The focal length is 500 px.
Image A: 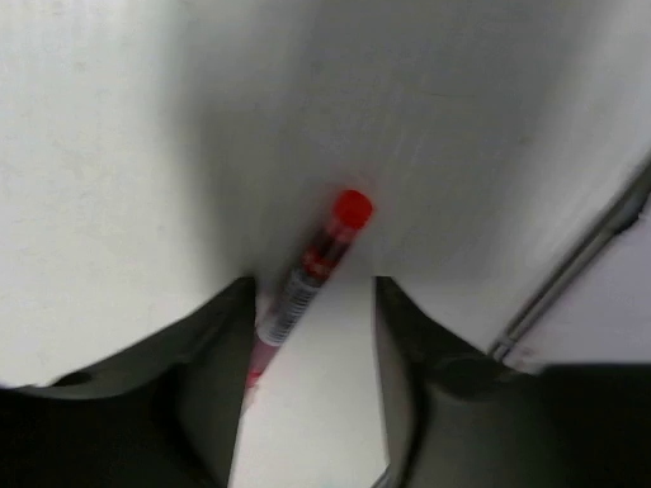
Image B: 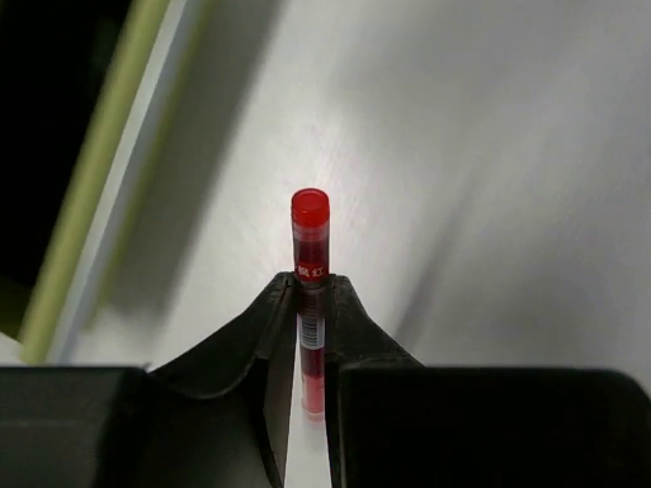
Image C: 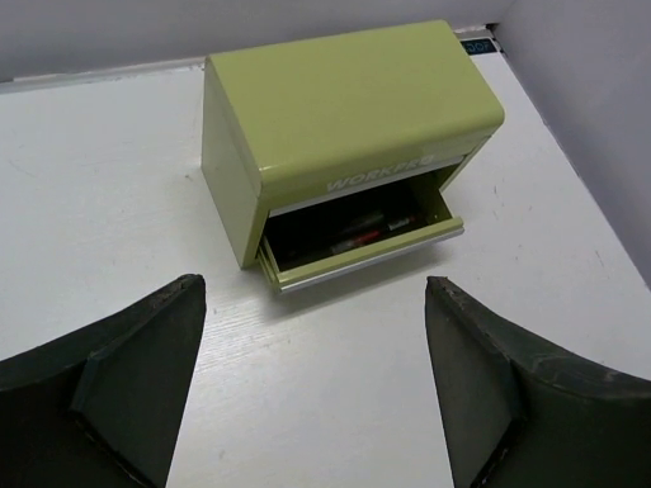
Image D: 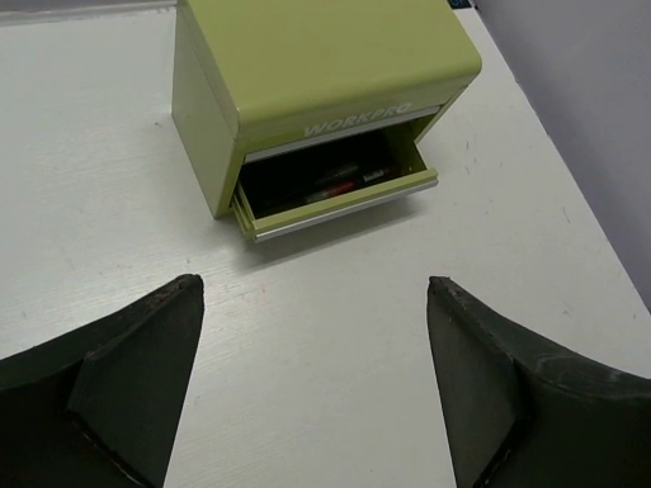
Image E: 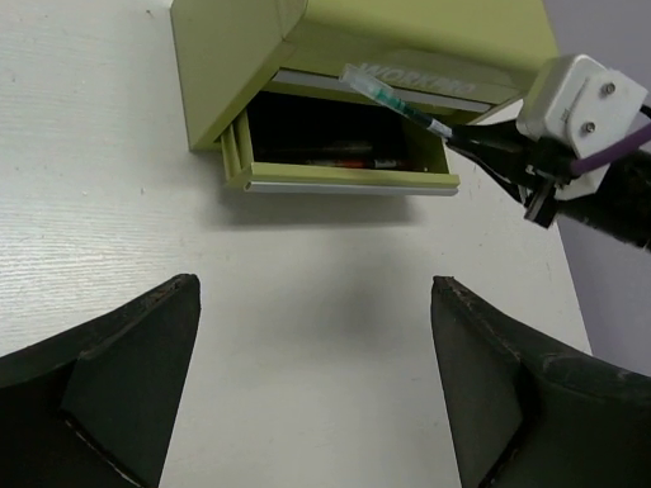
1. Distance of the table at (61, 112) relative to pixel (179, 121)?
9.6 centimeters.
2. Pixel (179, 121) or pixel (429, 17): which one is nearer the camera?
Pixel (429, 17).
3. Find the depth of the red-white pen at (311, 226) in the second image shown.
12.5 centimeters.
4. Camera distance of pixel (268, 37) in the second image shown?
28.8 centimeters.
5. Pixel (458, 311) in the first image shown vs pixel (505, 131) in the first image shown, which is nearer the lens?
Pixel (505, 131) in the first image shown.
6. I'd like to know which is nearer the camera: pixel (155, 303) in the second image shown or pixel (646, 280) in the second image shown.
Pixel (646, 280) in the second image shown.
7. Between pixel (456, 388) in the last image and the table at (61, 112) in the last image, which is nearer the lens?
Pixel (456, 388) in the last image.
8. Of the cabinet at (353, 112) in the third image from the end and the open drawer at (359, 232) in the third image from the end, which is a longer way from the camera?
The open drawer.
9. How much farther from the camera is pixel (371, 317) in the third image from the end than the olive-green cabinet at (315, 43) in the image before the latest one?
16.0 centimeters.
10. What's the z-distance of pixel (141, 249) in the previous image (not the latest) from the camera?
54.9 centimeters.
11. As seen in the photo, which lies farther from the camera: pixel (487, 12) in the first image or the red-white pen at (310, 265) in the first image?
The red-white pen at (310, 265) in the first image.
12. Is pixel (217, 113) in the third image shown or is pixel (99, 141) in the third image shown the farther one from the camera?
Pixel (99, 141) in the third image shown.
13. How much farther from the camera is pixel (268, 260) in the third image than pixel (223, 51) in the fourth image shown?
13.4 centimeters.
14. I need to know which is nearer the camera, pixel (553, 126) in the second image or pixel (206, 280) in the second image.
Pixel (553, 126) in the second image.
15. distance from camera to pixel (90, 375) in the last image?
8.4 centimeters.
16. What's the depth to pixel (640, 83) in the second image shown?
25.2 centimeters.
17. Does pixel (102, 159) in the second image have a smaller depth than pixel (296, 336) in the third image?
Yes.
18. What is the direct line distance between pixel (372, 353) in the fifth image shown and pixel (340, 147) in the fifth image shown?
20.9 centimeters.
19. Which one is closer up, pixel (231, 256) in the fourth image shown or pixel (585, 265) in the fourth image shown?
Pixel (231, 256) in the fourth image shown.
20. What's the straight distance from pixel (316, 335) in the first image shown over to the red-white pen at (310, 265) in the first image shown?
3.9 centimeters.
